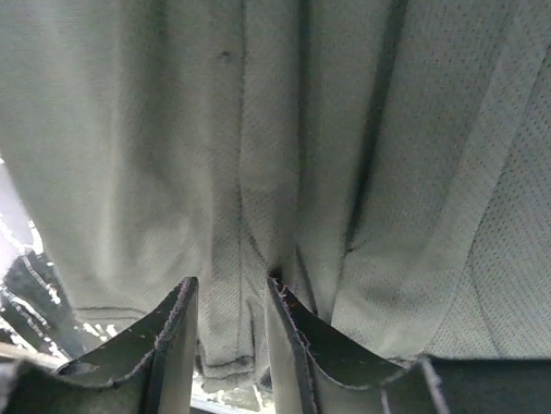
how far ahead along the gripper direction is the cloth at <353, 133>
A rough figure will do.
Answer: 1 cm along the approach axis.
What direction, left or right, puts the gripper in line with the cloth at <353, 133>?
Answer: Right for the cloth at <353, 133>.
